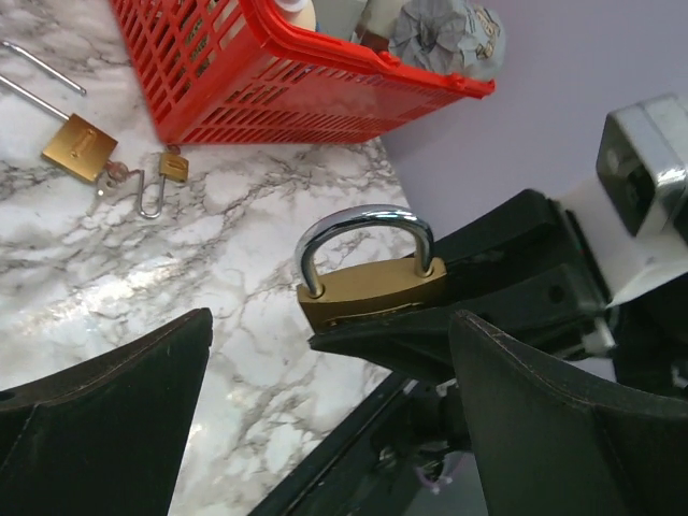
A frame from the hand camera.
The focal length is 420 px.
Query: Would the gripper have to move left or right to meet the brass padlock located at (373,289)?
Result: Right
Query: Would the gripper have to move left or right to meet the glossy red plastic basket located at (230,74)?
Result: Left
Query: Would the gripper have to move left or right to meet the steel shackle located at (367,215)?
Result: Right
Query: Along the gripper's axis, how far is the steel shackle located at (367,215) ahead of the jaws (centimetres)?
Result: Around 3.1cm
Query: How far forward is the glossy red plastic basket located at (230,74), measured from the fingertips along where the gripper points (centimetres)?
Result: Around 26.3cm
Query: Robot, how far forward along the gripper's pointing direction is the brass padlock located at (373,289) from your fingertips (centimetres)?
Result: Around 3.1cm
